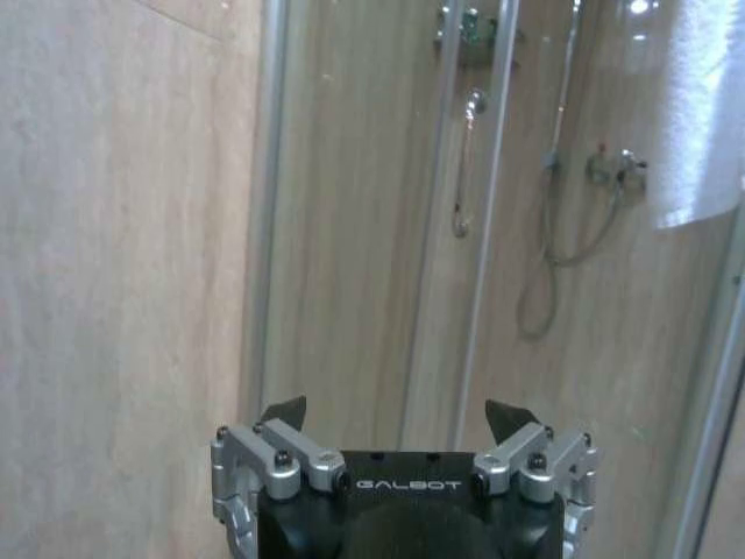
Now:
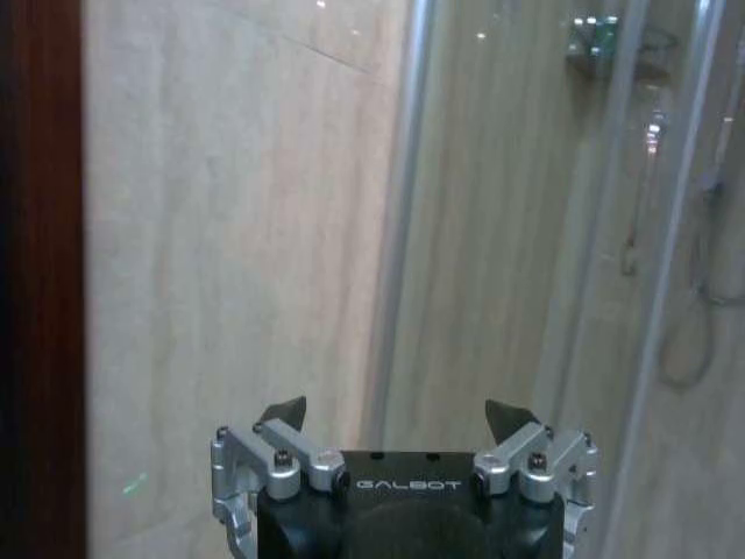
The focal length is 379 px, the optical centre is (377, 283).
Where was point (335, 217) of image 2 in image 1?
[192, 191]
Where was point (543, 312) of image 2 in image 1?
[393, 276]
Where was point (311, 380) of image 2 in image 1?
[174, 364]
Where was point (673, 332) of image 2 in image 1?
[527, 291]
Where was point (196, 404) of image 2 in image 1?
[21, 404]
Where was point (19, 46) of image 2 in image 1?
out of view
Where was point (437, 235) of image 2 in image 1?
[301, 209]
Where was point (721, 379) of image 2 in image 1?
[561, 327]
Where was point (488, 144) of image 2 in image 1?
[343, 118]
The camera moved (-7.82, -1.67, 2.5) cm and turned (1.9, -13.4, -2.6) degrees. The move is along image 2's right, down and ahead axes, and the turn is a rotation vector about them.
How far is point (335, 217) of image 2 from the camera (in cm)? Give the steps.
Match in image 1: (192, 191)
Lens distortion: small, but non-square pixels can throw off triangulation
Depth by eye: about 68.2 cm
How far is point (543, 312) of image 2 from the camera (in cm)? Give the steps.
Match in image 1: (393, 276)
Lens distortion: small
Without the rotation = (393, 276) rotated by (-1.9, 13.4, 2.6) degrees = (484, 291)
Parallax in x = 484 - 543 = -59 px
Pixels from centre = 484 - 377 = 107 px
Depth = (focal length * move right - pixels from centre * move ahead) / parallax = (379 * (-7.82) - 107 * 2.5) / (-59) = (-2963.78 - 267.5) / (-59) = -3231.28 / (-59) = 54.8 cm
